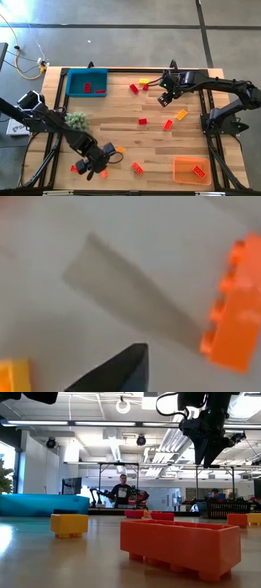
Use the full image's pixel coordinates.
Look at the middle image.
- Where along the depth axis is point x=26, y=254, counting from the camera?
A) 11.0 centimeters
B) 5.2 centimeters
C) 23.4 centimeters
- C) 23.4 centimeters
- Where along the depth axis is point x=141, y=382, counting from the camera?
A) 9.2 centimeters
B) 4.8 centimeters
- A) 9.2 centimeters
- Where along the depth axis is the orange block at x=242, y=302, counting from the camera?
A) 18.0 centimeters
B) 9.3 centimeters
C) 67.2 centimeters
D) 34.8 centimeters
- A) 18.0 centimeters
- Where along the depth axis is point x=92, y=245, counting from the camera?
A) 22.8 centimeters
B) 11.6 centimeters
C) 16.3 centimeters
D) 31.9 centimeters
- A) 22.8 centimeters
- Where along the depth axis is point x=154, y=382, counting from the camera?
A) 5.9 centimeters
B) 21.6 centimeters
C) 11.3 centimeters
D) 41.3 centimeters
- B) 21.6 centimeters
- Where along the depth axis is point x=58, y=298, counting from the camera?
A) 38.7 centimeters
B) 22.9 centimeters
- B) 22.9 centimeters
